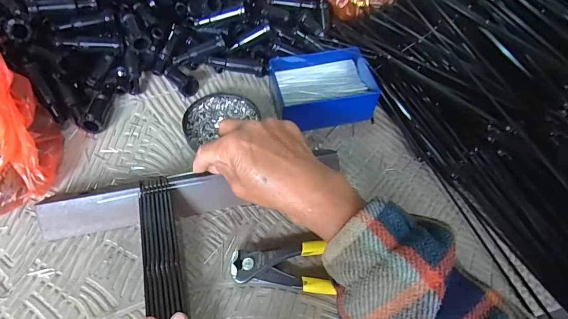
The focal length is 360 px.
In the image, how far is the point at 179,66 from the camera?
454 millimetres

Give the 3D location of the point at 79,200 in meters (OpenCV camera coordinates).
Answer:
(-0.184, 0.037, 0.325)

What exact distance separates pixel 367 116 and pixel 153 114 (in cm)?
24.8

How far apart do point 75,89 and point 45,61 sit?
4.1cm

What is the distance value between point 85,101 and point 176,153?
0.417 ft

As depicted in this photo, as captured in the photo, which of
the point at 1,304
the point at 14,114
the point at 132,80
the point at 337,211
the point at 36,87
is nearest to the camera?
the point at 337,211

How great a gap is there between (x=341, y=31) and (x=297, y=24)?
61 millimetres

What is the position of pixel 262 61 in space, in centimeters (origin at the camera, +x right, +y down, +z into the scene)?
(-2.6, -12.0, 44.4)

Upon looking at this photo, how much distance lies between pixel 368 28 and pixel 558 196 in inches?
11.04

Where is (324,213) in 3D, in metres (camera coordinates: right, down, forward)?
(0.030, 0.039, 0.264)

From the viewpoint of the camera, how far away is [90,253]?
324 mm

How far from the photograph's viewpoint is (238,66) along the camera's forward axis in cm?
44.6

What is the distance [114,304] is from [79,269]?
4.8 centimetres

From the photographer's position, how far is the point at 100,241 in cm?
33.1

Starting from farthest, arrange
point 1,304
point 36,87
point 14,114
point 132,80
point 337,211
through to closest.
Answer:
point 132,80 > point 36,87 > point 14,114 > point 1,304 > point 337,211

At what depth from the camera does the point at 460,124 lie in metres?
0.387

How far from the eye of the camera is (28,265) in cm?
31.7

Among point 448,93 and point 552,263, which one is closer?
point 552,263

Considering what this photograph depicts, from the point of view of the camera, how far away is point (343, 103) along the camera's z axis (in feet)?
1.312

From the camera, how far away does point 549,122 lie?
33.6 centimetres

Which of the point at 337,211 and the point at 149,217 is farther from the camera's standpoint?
the point at 149,217

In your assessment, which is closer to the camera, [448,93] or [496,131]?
[496,131]

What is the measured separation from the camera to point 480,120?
0.372 meters
